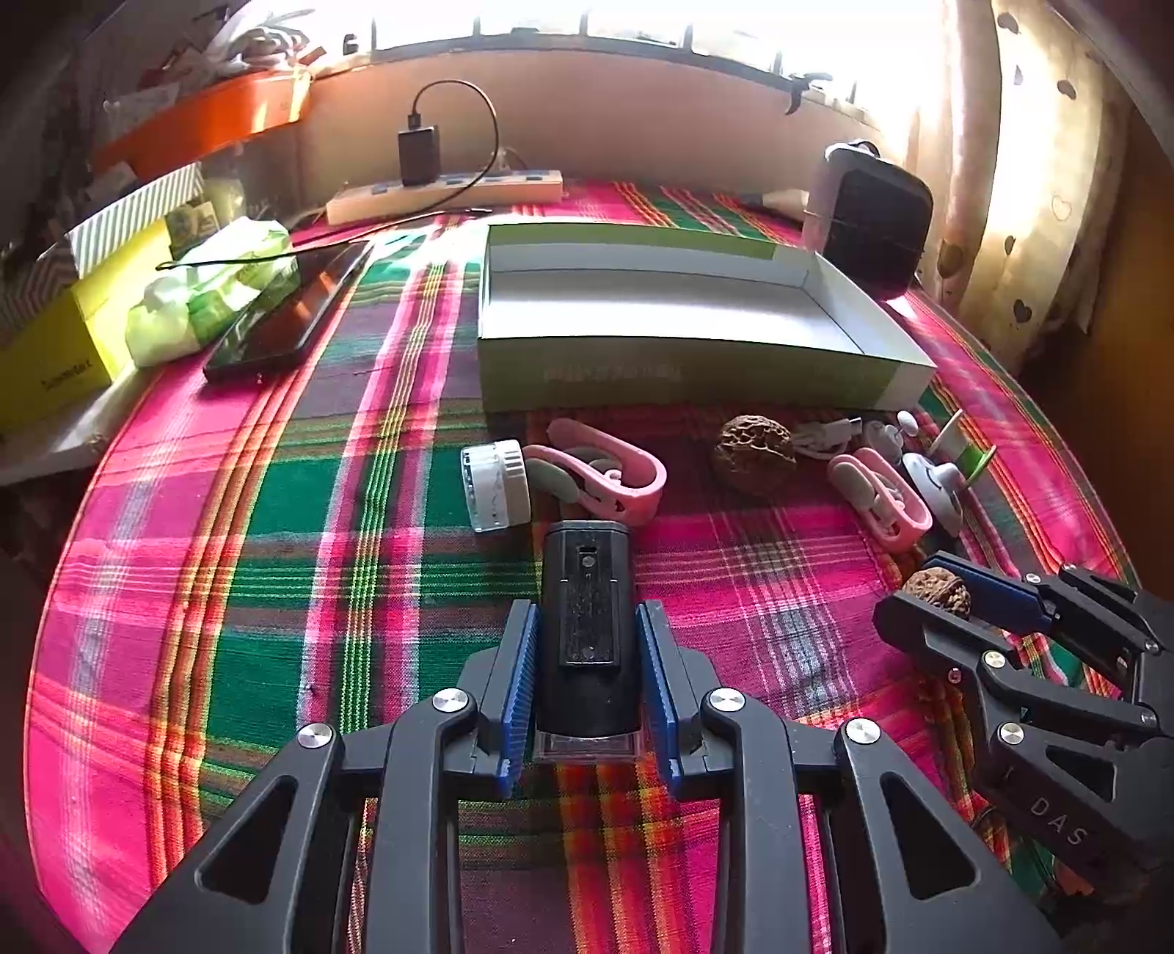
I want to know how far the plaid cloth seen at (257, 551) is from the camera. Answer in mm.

Close to 132 millimetres.

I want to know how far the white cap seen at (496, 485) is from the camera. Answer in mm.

Close to 131 millimetres.

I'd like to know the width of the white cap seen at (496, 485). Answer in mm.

I'd estimate 19 millimetres.

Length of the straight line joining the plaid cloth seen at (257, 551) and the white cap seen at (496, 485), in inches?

Looks like 4 inches.

